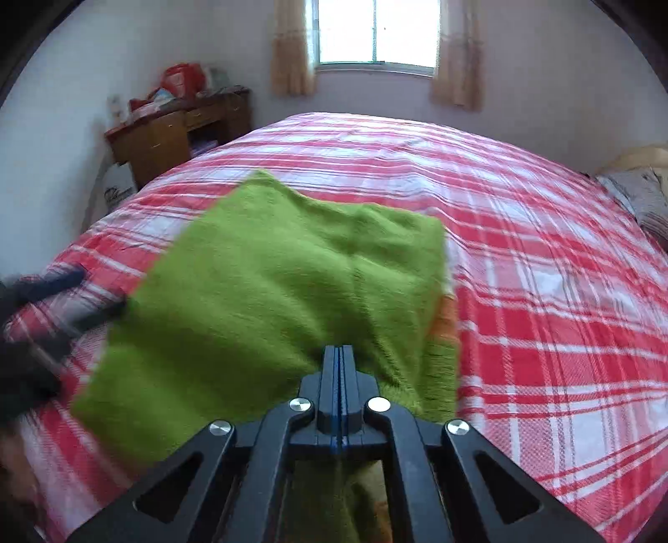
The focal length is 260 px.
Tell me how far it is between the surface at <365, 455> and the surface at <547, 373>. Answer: roughly 16.8 cm
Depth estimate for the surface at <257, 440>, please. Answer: Approximately 6.0 cm.
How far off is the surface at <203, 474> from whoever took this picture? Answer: Somewhere near 4.3 cm.
